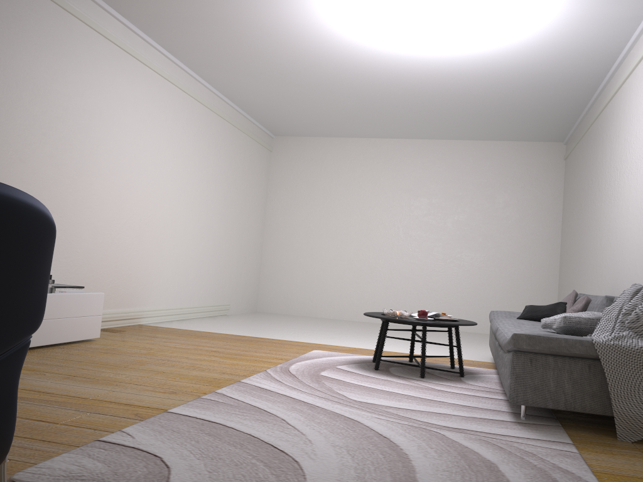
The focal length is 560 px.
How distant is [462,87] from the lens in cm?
695

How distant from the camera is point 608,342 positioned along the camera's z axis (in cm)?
297

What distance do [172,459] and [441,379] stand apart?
2607 mm

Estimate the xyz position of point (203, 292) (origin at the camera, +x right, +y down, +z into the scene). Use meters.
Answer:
(-2.00, 0.72, 7.93)

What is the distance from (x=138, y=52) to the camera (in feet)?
19.9

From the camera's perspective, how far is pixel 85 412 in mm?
2626

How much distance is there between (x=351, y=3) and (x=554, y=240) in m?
5.60

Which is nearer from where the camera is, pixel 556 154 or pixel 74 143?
pixel 74 143

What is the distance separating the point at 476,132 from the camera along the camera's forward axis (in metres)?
8.89

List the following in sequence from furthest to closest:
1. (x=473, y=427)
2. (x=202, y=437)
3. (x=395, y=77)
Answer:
(x=395, y=77), (x=473, y=427), (x=202, y=437)

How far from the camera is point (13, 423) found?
720mm

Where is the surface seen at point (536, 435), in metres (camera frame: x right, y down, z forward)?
(0.97, 0.98, 2.81)

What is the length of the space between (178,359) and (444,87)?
470 centimetres

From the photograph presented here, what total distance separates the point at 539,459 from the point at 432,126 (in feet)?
22.8

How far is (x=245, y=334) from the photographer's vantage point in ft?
20.7

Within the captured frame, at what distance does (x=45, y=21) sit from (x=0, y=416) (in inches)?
199

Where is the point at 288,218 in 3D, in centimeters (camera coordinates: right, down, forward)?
(-99, -42, 1001)

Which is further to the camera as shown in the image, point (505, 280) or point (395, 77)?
point (505, 280)

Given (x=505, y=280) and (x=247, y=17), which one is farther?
(x=505, y=280)

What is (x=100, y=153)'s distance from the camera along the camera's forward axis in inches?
219

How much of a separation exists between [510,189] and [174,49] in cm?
564

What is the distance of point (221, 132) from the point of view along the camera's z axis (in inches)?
321

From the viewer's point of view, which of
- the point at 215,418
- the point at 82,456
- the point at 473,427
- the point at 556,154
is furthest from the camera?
the point at 556,154
